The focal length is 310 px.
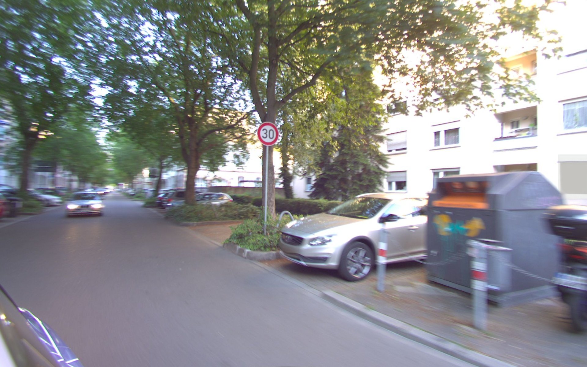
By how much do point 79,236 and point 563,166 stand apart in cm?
2006

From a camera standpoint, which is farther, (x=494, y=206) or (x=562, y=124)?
(x=562, y=124)

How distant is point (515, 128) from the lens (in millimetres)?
16915

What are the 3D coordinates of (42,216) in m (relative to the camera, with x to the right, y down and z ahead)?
(-14.97, 2.00, 18.49)

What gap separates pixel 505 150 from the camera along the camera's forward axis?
1605 centimetres

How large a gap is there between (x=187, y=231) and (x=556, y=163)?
1684cm

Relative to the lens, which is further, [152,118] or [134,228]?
[152,118]

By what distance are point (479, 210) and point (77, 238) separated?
11.1 meters

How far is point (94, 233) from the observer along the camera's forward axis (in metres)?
10.9

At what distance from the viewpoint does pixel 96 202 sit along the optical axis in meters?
18.5

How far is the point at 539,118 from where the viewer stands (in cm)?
1606

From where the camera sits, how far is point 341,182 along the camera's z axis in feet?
64.1

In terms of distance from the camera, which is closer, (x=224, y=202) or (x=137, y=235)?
(x=137, y=235)

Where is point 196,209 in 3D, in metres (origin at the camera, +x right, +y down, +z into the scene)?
(-4.38, 1.25, 14.37)

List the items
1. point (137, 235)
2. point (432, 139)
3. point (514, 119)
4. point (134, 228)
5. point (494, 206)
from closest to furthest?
point (494, 206) < point (137, 235) < point (134, 228) < point (514, 119) < point (432, 139)

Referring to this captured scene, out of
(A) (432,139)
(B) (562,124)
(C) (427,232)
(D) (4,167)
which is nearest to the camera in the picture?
(C) (427,232)

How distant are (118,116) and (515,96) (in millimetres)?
15732

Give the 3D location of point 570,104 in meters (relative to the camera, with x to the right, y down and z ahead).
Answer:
(12.93, -3.51, 14.04)

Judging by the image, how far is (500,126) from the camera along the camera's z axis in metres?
16.9

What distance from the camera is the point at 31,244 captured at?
860cm

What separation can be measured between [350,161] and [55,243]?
48.2 feet

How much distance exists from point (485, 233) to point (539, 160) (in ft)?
46.9

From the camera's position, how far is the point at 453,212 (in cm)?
456
